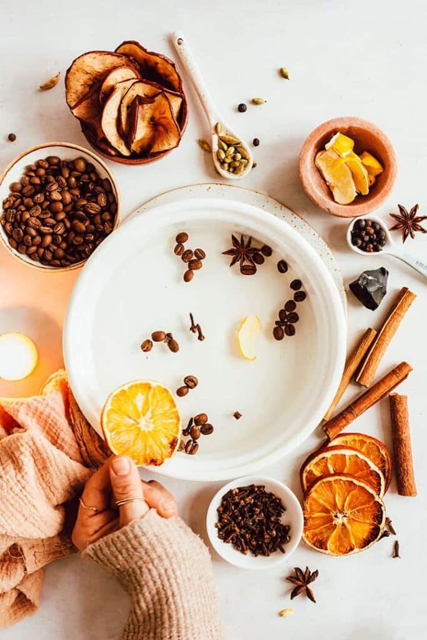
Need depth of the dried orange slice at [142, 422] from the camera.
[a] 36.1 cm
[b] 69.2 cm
[b] 69.2 cm

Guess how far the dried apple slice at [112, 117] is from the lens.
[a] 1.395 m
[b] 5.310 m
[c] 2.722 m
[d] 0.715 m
[d] 0.715 m

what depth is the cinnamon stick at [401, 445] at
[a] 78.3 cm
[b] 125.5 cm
[a] 78.3 cm

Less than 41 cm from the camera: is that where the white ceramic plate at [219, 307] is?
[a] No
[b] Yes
[a] No

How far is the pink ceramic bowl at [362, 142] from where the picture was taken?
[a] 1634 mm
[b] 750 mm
[b] 750 mm

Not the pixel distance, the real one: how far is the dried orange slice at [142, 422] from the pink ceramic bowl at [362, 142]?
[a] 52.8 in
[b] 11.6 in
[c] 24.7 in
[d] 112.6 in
[b] 11.6 in

